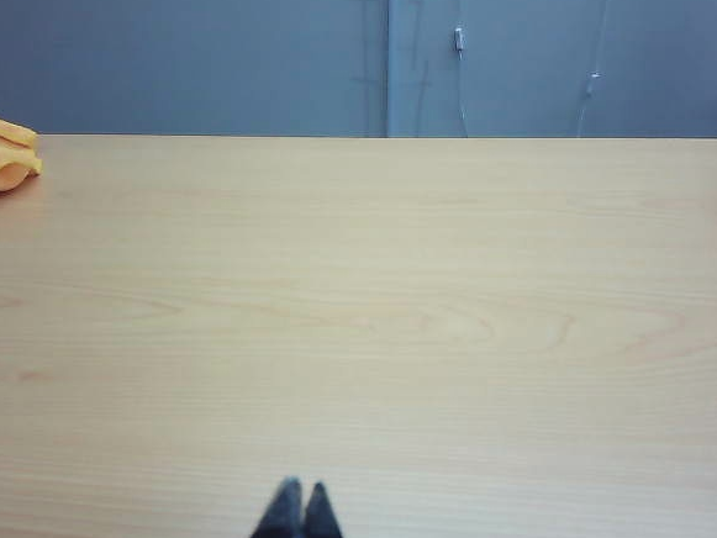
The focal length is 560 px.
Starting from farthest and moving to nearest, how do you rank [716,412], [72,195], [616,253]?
[72,195] → [616,253] → [716,412]

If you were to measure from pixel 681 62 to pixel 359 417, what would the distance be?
6.131 feet

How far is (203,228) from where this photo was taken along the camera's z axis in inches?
19.46

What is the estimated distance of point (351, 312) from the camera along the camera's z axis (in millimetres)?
383

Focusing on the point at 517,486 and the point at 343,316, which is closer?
the point at 517,486

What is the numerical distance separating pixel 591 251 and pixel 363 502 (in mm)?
293

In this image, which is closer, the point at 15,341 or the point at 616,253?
the point at 15,341

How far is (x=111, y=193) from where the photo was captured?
1.855 ft

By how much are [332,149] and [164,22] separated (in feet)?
4.520

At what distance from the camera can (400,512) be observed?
0.824 feet

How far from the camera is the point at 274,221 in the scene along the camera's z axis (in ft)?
1.661

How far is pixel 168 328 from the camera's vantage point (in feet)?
1.218

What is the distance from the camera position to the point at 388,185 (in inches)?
22.52

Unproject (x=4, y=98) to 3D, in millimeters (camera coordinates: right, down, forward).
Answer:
(-1178, -569, 1884)

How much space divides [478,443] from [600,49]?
1761 millimetres

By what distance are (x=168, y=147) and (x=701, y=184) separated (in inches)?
23.07

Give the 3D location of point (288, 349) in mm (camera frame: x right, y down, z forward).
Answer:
(-44, 51, 350)

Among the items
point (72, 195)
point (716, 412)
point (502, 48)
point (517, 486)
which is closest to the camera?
point (517, 486)

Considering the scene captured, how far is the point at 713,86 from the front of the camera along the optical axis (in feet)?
5.738

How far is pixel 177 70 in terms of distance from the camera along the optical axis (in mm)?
1830

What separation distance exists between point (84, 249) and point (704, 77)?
1.901 m

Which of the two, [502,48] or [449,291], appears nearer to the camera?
[449,291]

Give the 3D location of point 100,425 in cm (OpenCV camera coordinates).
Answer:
(-13.8, 8.4, 30.0)
